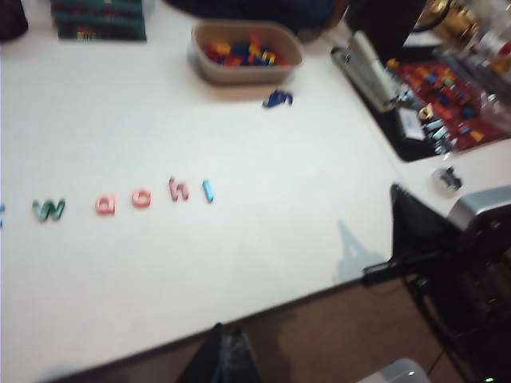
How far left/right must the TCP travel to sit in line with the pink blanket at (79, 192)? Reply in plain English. There isn't a pink blanket in this view.
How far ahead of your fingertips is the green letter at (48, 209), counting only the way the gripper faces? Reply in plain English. 11.0 in.
